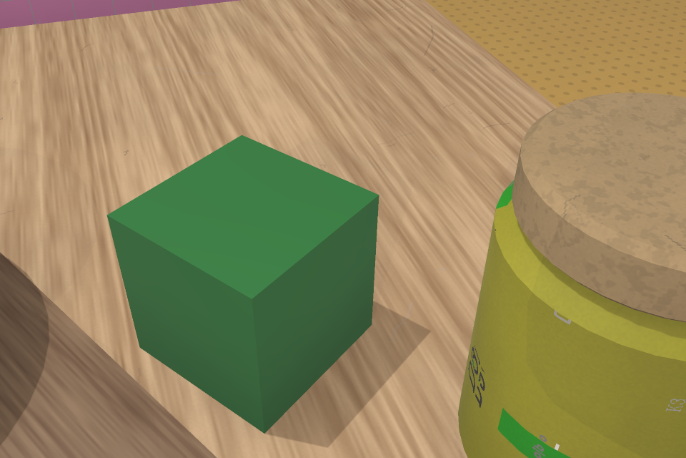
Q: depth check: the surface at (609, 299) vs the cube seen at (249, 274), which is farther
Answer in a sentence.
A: The cube seen at (249, 274) is further.
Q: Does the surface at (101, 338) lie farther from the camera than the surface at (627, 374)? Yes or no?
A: yes
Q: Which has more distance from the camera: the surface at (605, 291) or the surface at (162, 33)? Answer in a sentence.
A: The surface at (162, 33) sits farther back.
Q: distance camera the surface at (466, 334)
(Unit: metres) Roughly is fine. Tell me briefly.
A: Estimated at 0.23 metres.
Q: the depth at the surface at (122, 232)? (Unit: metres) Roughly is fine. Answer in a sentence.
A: That's 0.19 metres.
